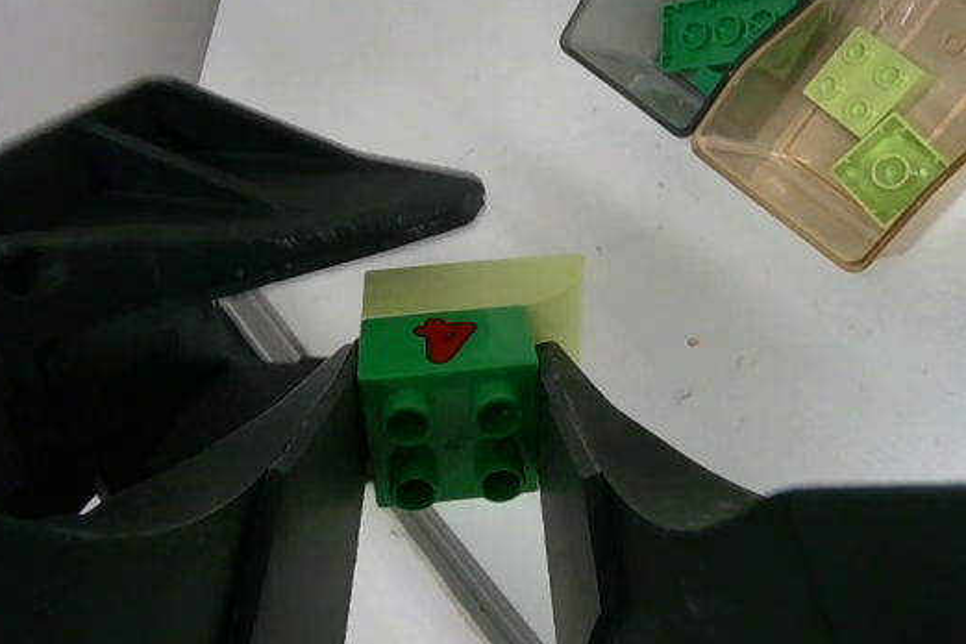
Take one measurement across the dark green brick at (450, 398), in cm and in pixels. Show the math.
Real span: about 3.5 cm
Opposite edges: (443, 314), (459, 498)
Span in pixels = sqrt((459 - 443)^2 + (498 - 314)^2) = 185 px
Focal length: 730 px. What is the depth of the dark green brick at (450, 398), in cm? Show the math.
Depth = focal length * real span / span in pixels = 730 * 3.5 / 185 = 13.8 cm
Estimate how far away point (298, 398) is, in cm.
11.1
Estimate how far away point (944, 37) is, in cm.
27.7
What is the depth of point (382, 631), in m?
0.521
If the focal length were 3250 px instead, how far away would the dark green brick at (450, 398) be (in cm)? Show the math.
Depth = focal length * real span / span in pixels = 3250 * 3.5 / 185 = 61.5 cm
